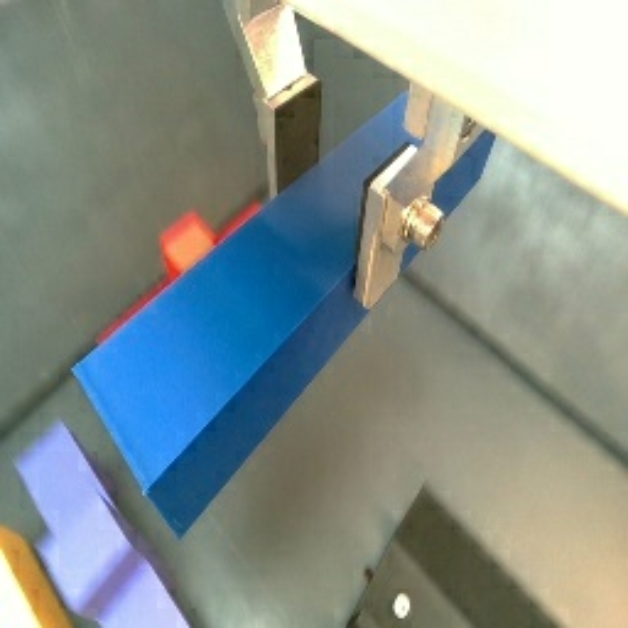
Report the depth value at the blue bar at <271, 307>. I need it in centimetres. Depth: 13.2cm.
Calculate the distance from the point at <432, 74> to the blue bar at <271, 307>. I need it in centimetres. Best guess: 7.8cm.
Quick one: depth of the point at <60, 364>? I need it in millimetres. About 331mm from the camera.
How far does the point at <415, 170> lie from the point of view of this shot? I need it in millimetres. About 122mm from the camera.
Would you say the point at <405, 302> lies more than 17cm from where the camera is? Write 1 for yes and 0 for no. 1
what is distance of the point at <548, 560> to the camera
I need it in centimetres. It's about 28.9cm away.
